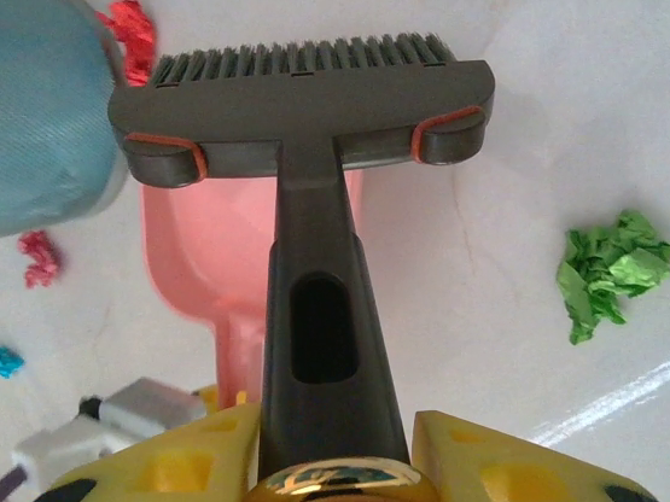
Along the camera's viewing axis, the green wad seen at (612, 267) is 241 millimetres out.
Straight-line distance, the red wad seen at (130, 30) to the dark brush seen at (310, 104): 297 millimetres.
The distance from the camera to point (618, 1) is 239 millimetres.
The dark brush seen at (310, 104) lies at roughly 151 millimetres from the camera.
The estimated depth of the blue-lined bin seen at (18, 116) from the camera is 327 millimetres.
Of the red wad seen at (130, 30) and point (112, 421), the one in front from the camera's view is point (112, 421).
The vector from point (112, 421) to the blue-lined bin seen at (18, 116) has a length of 241 millimetres.
